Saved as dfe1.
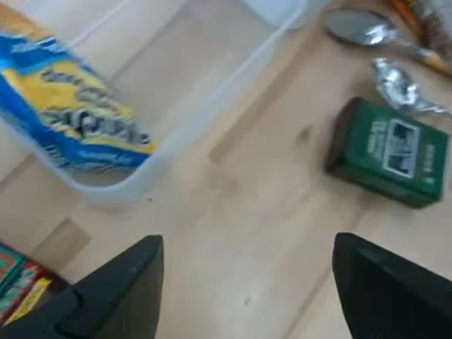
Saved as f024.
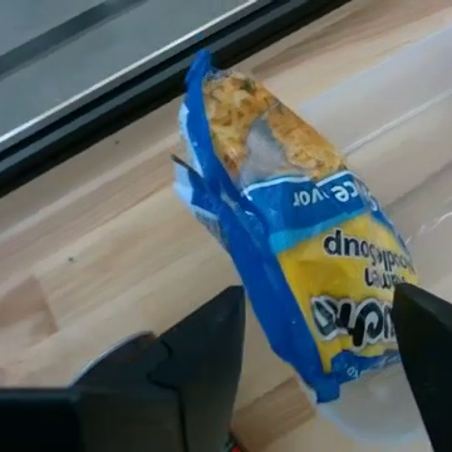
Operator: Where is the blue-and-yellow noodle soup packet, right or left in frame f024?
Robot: right
